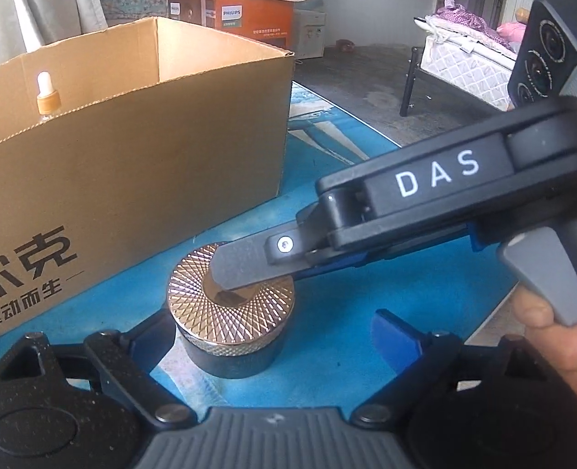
Taking depth into account, what's the distance between point 509,177 and point 261,308?
Answer:
0.102 meters
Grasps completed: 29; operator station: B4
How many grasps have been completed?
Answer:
29 grasps
Compared to the cardboard box at pixel 88,178, how much farther from the lens is point 370,23?
Answer:
2.407 meters
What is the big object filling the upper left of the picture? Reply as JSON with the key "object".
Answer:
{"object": "cardboard box"}
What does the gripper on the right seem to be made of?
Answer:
Hard plastic
In this picture, how far from the camera is point 415,171?
Answer:
0.084 meters
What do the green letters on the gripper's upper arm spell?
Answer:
The letters are white; they spell DAS
